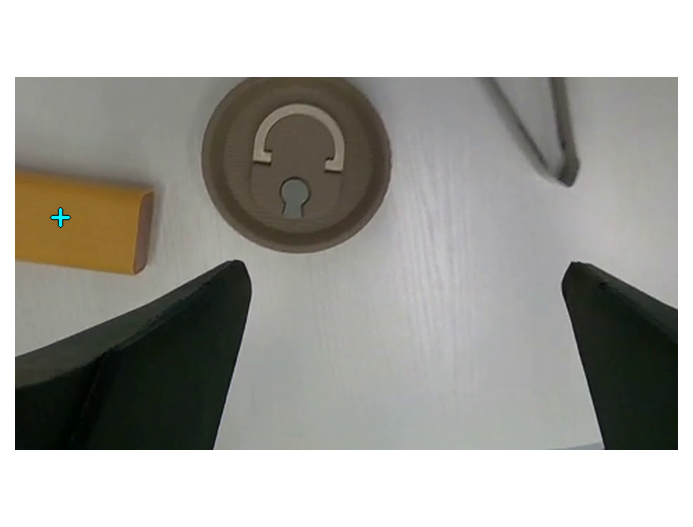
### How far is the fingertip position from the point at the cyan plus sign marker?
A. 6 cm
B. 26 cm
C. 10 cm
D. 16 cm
B

